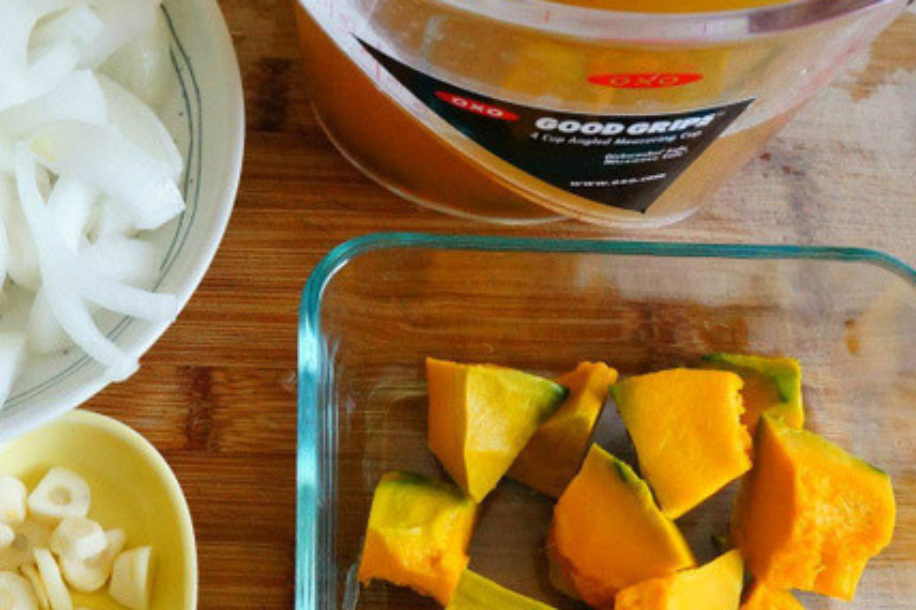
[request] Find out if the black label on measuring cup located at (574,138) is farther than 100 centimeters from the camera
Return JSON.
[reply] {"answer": false}
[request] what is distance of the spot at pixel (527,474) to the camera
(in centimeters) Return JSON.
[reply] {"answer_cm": 57.7}
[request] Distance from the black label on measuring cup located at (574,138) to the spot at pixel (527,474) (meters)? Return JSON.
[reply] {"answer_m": 0.090}
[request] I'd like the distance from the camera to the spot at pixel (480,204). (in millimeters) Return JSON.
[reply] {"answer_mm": 615}
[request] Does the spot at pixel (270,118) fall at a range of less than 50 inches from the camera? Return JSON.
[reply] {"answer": true}
